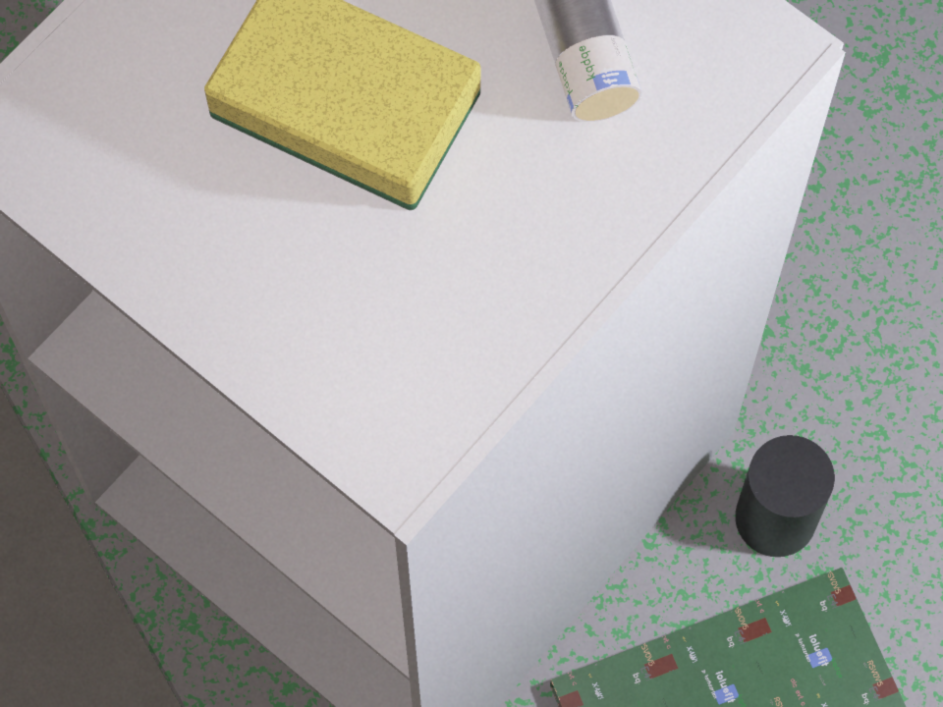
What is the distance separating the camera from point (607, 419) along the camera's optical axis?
1299mm

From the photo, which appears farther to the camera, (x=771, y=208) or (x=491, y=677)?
(x=491, y=677)

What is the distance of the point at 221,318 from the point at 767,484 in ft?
1.786

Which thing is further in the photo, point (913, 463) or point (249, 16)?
point (913, 463)

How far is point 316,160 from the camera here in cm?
115.9

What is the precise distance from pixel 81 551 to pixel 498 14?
4.575 ft

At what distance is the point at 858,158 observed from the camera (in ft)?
5.796

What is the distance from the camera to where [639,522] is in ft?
5.312

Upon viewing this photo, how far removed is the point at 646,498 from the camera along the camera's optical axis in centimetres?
157.6

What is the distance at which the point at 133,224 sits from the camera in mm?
1159

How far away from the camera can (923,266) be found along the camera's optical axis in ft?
5.706

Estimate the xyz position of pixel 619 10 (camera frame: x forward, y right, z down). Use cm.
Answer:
(119.5, 6.8, -15.8)

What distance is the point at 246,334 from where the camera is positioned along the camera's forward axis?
114.0 cm

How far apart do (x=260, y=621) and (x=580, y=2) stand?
2.017 ft

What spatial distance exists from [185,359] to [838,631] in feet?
2.085

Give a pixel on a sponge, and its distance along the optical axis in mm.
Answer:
[346, 93], 1150 mm

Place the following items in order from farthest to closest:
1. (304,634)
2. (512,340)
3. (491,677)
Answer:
(304,634) > (491,677) > (512,340)

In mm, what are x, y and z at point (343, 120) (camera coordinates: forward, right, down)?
(1145, -56, -103)
